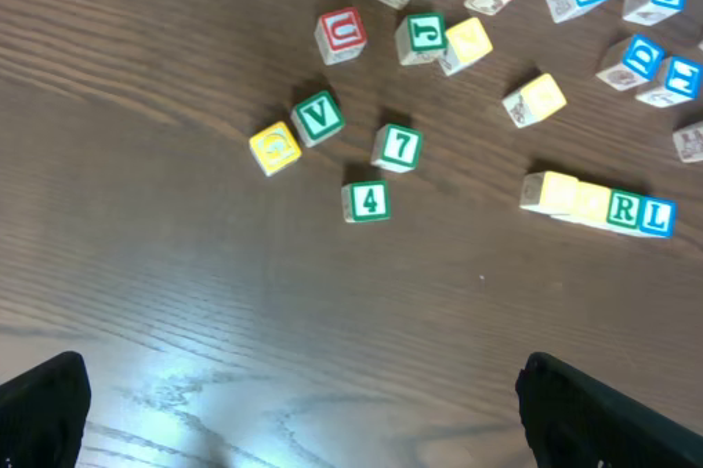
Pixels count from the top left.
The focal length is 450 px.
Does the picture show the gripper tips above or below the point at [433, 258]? below
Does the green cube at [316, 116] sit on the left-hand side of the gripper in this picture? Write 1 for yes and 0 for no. 0
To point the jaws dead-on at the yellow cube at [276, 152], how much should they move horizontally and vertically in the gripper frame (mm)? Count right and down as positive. [-18, 33]
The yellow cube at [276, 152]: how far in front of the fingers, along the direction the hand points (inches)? 10.2
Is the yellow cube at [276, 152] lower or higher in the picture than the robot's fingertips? higher
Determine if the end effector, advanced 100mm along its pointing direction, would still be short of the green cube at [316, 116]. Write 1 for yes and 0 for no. 1
